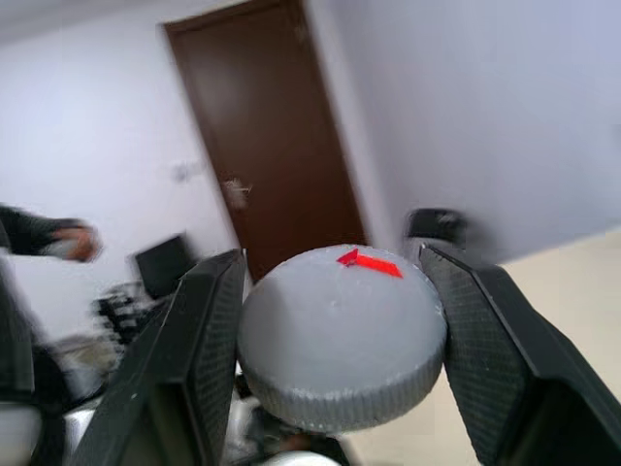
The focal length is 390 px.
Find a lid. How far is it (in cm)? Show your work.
Location: (343, 334)
Opposite edges: (238, 356), (444, 320)
Size in pixels = sqrt((444 - 238)**2 + (356 - 320)**2) = 209 px
Real size ~ 4.5 cm
Distance from the camera = focal length * real size / size in pixels = 390 * 4.5 / 209 = 8.4 cm
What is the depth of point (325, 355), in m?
0.077
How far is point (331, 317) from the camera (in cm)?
8.5
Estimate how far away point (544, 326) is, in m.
0.064
